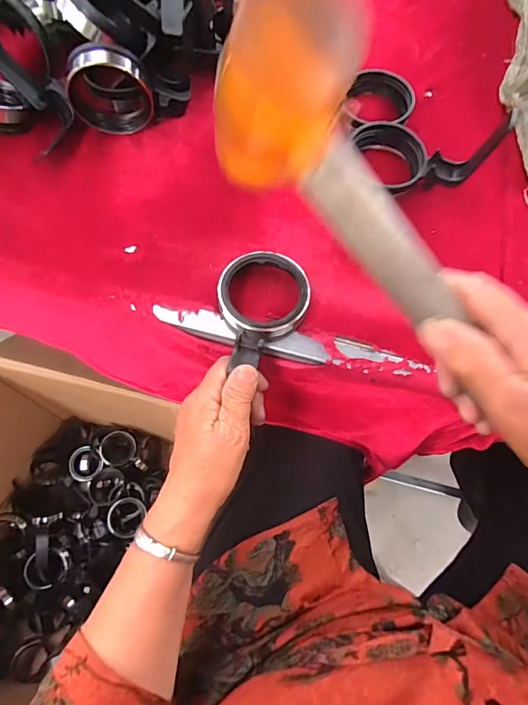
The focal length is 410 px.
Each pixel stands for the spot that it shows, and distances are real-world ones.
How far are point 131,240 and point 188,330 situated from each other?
3.87 inches

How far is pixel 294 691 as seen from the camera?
0.685 feet

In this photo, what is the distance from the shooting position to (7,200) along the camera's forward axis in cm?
35.5

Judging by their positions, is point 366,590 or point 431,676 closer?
point 431,676

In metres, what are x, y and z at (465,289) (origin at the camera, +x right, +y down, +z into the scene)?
(0.107, -0.034, 0.217)

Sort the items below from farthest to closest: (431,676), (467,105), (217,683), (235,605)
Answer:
(467,105), (235,605), (217,683), (431,676)

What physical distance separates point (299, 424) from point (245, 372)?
0.134 metres

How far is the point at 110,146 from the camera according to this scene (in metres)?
0.389

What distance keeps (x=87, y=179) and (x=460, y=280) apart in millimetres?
330

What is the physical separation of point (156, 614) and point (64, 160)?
1.261 ft

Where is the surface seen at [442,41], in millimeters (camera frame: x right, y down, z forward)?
(199, -347, 454)

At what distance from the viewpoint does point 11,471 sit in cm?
83.2

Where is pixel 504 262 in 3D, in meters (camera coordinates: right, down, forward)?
(0.207, -0.078, 0.350)

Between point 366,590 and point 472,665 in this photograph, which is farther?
point 366,590

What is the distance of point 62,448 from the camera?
0.898 meters

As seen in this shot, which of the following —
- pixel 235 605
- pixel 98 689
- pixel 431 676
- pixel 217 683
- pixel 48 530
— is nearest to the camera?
pixel 431 676

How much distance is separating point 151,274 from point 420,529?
0.962m

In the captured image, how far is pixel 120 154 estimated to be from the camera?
0.385 meters

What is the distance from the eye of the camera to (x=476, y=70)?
439mm

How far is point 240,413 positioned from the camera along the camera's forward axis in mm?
286

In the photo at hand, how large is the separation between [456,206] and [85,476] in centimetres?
85.4

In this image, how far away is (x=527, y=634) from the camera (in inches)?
13.29

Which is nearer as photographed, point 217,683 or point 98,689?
point 98,689
